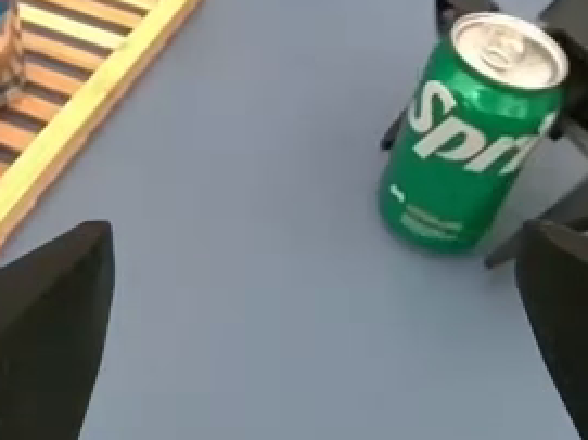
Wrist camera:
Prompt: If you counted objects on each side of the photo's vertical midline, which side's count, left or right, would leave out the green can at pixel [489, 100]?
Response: left

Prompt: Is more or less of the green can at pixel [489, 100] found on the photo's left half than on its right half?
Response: less

